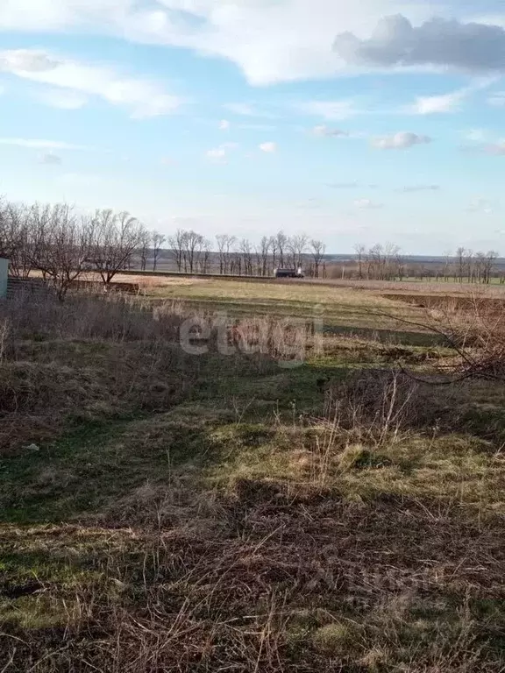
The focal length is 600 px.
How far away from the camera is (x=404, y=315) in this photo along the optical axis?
76.8 feet

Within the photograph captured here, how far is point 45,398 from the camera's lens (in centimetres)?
774

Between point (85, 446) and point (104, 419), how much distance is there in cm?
110

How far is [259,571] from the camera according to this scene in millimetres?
3734

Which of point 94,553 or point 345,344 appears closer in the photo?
point 94,553

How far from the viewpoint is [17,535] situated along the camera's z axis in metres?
4.21

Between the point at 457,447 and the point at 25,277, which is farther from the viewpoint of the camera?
the point at 25,277

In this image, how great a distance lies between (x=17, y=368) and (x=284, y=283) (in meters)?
46.6

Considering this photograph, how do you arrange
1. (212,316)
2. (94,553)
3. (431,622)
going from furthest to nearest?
(212,316), (94,553), (431,622)

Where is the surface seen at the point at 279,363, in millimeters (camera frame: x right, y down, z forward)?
(515, 515, 11477)

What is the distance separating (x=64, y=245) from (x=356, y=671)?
23.2 m

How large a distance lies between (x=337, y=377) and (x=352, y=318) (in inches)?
464

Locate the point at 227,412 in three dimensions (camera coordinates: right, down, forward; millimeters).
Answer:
(-325, 985, 7746)

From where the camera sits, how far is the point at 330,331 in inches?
665

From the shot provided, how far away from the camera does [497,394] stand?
863 cm

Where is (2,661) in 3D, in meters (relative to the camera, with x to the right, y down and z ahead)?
(-1.21, 1.58, 2.89)

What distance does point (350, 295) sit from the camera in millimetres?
37562

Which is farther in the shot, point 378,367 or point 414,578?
point 378,367

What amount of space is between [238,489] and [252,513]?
459mm

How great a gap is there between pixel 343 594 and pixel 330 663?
0.63 meters

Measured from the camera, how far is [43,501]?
4.95 meters

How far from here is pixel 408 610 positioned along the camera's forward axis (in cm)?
337

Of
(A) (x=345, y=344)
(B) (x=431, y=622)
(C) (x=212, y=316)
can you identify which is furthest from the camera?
(C) (x=212, y=316)
